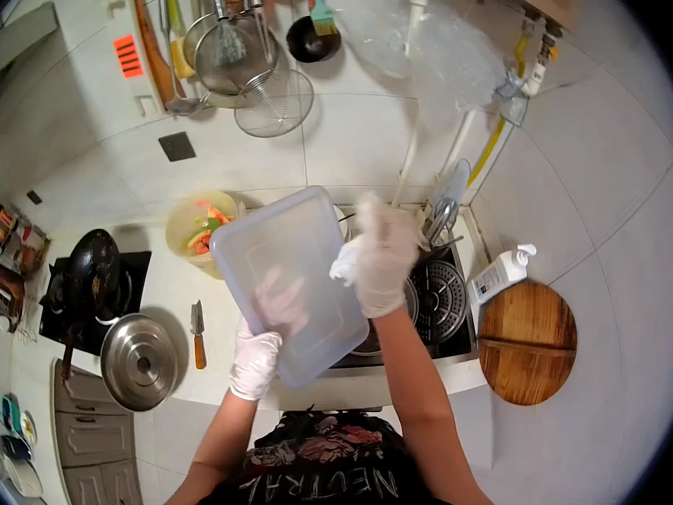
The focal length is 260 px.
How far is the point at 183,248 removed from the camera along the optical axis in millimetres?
579

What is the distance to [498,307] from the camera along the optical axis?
62.4 cm

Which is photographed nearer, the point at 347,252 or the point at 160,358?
the point at 347,252

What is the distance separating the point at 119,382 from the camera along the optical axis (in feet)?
1.64

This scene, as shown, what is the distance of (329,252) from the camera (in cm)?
37.0

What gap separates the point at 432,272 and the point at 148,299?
3.204 ft

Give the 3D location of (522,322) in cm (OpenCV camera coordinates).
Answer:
(48.9, 17.9, 53.0)

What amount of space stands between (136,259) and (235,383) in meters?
0.75

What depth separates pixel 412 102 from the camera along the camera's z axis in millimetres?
441

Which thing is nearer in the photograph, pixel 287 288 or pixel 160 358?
pixel 287 288

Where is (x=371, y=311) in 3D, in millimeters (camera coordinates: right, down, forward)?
(43, 71, 305)

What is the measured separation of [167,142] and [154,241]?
444 mm

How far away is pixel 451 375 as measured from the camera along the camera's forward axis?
26.68 inches

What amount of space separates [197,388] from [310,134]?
0.74 m

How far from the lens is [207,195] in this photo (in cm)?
63.4

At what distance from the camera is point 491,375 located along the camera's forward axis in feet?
1.95

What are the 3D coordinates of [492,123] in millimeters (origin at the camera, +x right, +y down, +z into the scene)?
(433, -347, 547)

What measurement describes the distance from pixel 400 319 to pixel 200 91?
0.58m

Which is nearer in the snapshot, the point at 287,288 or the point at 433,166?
the point at 287,288

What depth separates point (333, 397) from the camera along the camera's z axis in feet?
2.00

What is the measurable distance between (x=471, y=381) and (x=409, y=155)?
675 millimetres
